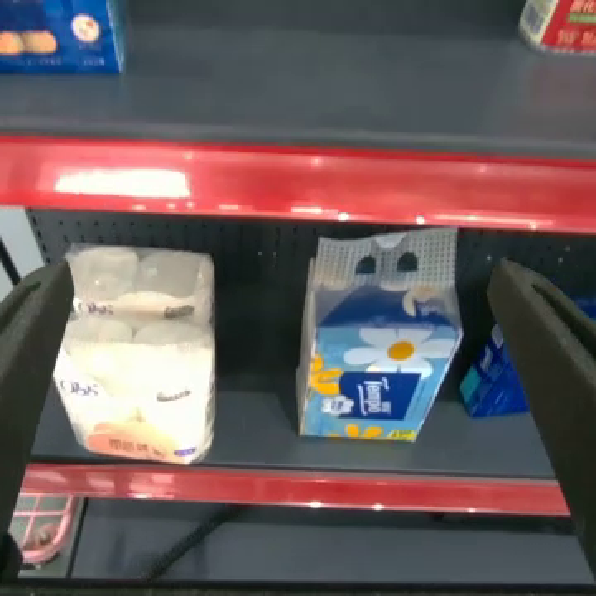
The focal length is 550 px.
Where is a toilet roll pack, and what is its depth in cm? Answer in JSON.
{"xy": [136, 356], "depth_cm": 53.1}
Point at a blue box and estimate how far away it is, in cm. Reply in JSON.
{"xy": [490, 388], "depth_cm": 61.5}
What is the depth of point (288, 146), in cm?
30.5
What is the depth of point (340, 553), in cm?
94.2
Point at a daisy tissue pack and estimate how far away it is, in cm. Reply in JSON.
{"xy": [383, 330], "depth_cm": 49.2}
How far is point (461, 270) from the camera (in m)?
0.762
